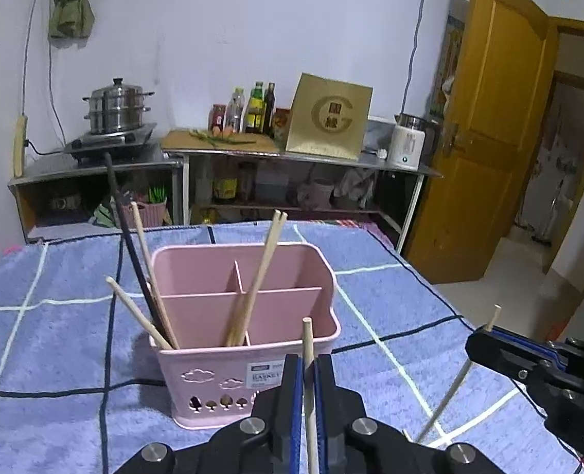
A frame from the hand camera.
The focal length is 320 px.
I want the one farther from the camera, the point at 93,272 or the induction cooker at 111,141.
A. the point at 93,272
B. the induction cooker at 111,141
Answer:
B
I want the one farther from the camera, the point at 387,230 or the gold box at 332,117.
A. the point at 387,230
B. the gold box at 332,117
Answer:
A
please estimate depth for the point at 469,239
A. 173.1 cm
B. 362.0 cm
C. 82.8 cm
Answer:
A
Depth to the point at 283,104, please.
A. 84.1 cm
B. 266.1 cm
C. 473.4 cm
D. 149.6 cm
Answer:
D
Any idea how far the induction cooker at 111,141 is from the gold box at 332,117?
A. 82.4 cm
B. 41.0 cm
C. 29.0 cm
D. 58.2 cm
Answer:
A
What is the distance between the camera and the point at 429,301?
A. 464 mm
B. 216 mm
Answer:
A
